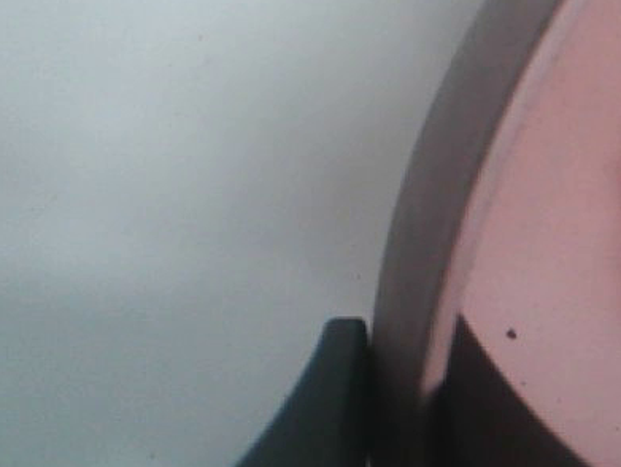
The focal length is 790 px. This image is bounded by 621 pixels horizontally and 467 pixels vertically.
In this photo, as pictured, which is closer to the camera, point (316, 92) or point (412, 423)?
point (412, 423)

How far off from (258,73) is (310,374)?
0.121m

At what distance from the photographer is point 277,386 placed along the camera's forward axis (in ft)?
0.781

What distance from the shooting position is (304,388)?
9.3cm

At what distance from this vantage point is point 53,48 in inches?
7.03

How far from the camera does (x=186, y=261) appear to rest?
0.212 meters

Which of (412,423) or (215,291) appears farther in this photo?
(215,291)

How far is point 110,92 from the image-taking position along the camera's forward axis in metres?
0.187

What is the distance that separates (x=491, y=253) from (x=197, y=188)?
0.340ft

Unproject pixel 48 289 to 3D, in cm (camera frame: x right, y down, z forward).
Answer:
(-6.2, 1.3, 19.7)

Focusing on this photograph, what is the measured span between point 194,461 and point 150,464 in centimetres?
1.3

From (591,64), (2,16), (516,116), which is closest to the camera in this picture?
(516,116)

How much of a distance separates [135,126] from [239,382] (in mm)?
81

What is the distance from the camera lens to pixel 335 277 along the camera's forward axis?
0.769 ft

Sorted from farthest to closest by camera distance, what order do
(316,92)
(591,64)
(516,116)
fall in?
(316,92) → (591,64) → (516,116)

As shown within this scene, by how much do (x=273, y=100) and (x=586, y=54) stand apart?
0.338ft

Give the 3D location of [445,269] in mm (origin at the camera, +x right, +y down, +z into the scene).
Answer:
(15, 4, 87)

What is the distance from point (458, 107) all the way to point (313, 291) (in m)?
0.143

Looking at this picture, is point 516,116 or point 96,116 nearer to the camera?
point 516,116

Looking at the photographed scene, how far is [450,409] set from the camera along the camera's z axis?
3.44 inches

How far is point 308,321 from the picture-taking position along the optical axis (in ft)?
0.771

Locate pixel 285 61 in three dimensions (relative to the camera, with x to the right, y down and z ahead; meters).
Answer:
(-0.007, -0.045, 0.204)

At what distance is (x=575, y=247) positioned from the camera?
130 mm
